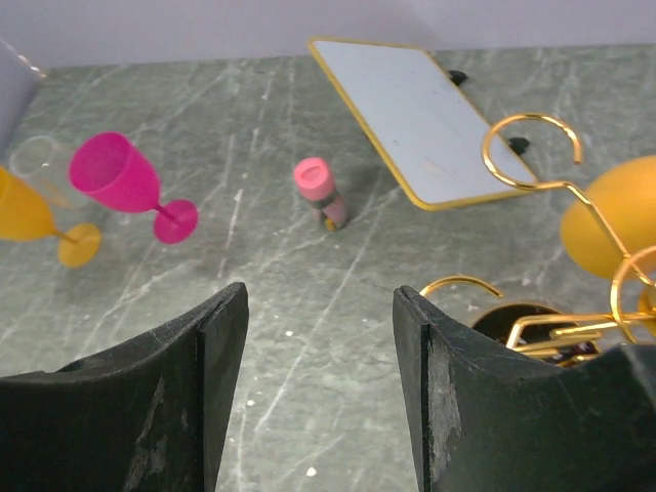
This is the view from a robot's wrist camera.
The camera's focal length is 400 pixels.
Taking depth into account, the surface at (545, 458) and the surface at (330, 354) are 45.9 centimetres apart.
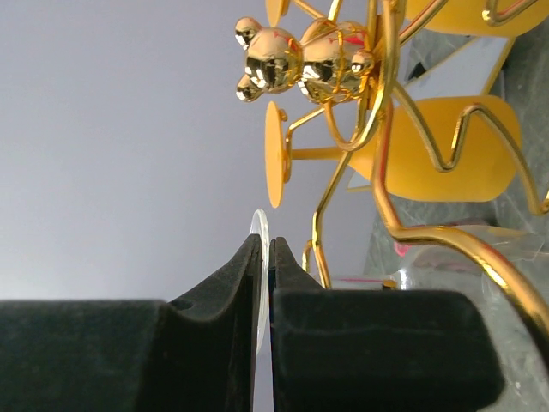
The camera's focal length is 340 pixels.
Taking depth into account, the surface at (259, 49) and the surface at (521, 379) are 50.9 centimetres apart.
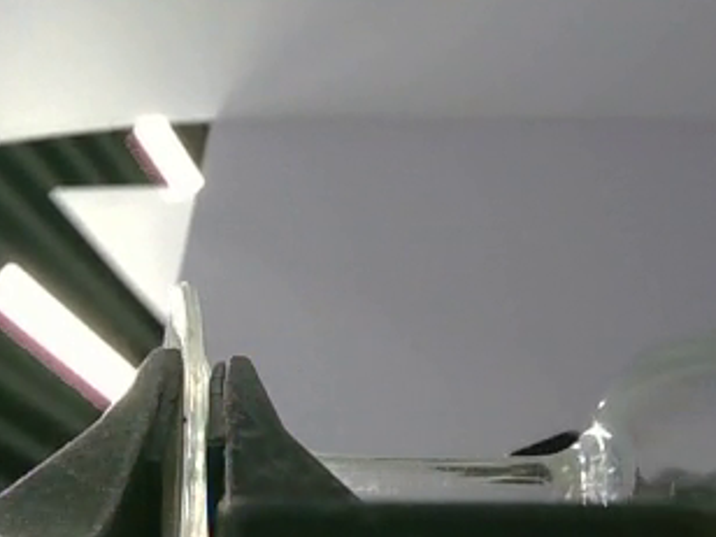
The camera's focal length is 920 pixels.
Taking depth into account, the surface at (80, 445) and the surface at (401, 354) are 84.6 centimetres apart.
